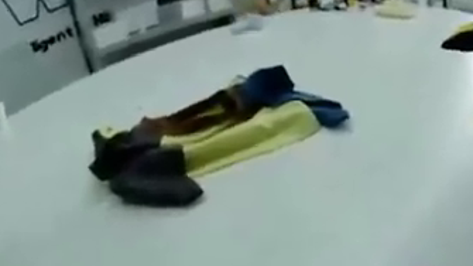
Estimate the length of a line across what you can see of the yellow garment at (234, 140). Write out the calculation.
True span ≈ 17.1 cm
Opposite edges: (185, 155), (314, 118)
Span in the image = √((314 − 185)² + (155 − 118)²) = 134 px
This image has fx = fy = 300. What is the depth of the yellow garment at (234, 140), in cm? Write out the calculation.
Depth = focal length × true span ÷ span in the image = 300 × 17.1 ÷ 134 = 38.3 cm
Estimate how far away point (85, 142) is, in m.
0.480
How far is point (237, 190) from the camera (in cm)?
31.0
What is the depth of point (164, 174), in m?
0.329
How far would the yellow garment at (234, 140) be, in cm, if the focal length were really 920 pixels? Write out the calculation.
Depth = focal length × true span ÷ span in the image = 920 × 17.1 ÷ 134 = 117.4 cm
